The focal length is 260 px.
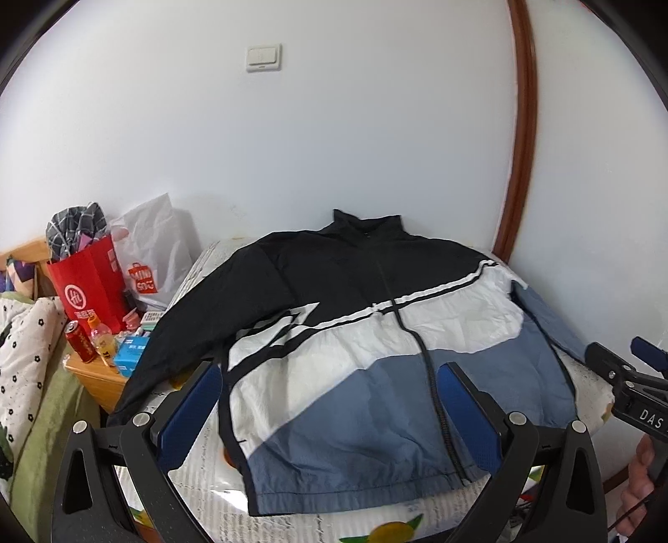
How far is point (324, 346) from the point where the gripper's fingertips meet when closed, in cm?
22.9

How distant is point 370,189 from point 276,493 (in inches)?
27.45

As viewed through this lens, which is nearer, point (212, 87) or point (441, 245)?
point (212, 87)

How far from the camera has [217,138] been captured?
54.6 centimetres

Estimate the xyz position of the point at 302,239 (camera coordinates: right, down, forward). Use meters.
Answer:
(-0.070, -0.127, 0.639)

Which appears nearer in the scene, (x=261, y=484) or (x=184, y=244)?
(x=261, y=484)

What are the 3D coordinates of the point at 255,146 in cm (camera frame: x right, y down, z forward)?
(-19.5, -37.2, 57.7)

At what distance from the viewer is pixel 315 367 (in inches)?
12.98

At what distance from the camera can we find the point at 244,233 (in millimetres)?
704

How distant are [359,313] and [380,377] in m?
0.166

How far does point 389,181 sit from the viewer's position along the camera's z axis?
0.662 metres

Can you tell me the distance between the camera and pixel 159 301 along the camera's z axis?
0.632m

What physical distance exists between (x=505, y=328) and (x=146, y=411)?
2.035 ft

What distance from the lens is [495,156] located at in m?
0.621

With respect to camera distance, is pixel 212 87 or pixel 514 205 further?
pixel 514 205

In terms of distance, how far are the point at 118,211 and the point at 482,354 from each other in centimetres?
103.1

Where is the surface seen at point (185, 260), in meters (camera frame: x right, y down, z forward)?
(-0.424, -0.087, 0.663)

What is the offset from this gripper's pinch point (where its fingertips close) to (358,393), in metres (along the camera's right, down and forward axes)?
(0.032, 0.086, 0.152)

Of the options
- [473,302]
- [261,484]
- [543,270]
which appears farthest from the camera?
[543,270]

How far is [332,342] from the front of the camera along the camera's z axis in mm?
357

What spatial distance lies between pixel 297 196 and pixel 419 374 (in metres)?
0.548

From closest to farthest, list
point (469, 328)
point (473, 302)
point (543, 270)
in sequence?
point (469, 328)
point (473, 302)
point (543, 270)

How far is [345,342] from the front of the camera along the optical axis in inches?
14.15

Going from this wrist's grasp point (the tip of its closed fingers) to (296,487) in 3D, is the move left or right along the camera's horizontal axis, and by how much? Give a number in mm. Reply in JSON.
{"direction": "left", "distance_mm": 33}

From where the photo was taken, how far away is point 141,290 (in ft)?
1.989

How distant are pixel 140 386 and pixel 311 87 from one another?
0.721 m

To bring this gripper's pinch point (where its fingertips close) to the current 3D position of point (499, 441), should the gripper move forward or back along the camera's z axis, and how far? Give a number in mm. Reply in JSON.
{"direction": "back", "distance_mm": 76}
